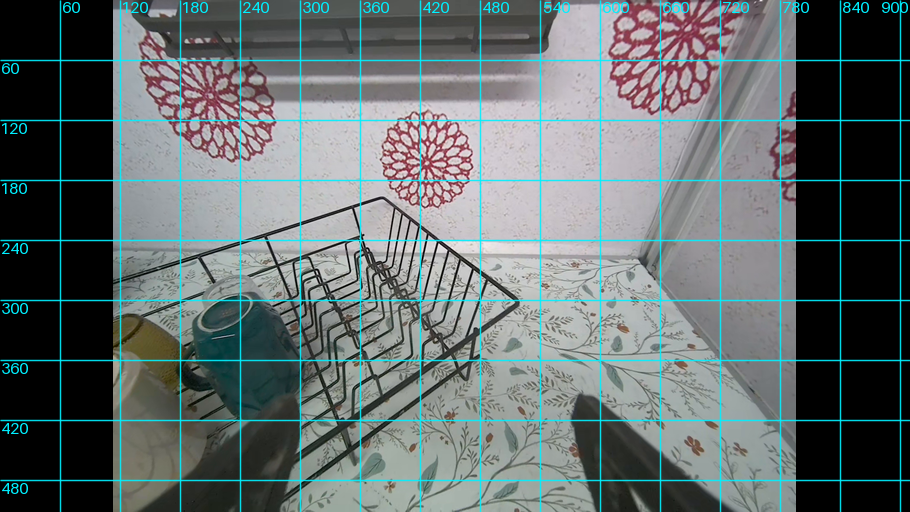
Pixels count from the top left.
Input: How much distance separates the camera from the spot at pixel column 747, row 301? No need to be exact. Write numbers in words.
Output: Four hundred forty-eight millimetres
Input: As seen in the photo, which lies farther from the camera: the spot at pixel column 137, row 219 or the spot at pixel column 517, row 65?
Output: The spot at pixel column 137, row 219
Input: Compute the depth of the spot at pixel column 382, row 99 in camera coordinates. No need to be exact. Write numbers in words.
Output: Four hundred sixty-five millimetres
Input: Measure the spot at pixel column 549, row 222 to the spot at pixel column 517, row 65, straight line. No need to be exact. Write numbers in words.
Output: Two hundred seventy-seven millimetres
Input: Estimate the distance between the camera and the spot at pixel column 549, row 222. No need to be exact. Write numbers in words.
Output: Five hundred ninety-seven millimetres
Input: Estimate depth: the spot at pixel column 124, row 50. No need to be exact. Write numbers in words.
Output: Four hundred twelve millimetres
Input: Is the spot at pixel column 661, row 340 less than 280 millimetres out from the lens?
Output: No
